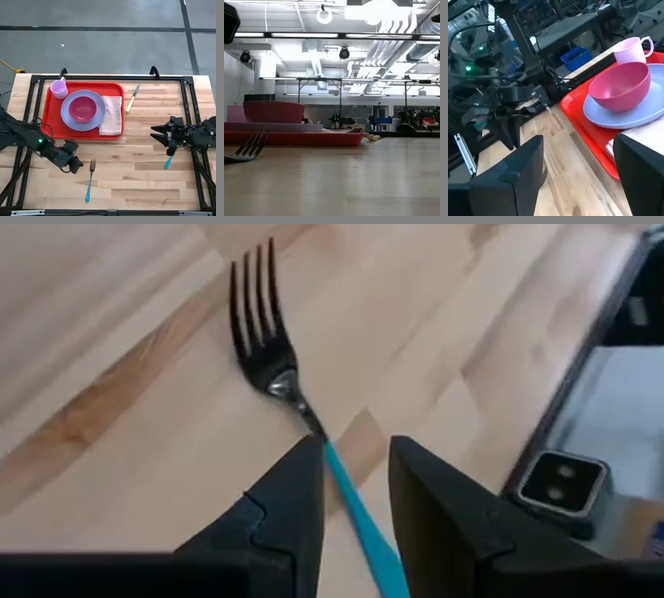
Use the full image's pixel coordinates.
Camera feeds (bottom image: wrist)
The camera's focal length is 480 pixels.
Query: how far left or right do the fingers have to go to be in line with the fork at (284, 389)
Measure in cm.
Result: It's 2.5cm left.
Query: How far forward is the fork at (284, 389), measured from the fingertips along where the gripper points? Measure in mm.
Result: 92mm forward.
